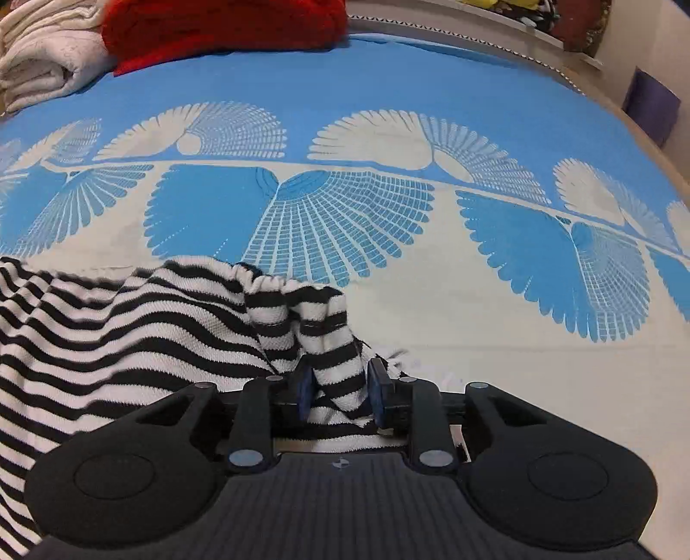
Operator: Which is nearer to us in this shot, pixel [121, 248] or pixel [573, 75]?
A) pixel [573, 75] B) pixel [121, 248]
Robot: B
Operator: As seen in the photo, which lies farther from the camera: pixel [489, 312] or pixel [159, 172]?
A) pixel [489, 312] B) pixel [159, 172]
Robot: B
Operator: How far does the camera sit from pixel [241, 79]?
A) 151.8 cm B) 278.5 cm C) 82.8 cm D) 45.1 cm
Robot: D
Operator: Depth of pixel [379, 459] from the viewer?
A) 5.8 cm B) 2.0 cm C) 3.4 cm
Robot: A
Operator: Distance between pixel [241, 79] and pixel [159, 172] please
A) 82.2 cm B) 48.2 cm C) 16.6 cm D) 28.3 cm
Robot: D
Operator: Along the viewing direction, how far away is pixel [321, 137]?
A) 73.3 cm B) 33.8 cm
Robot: B
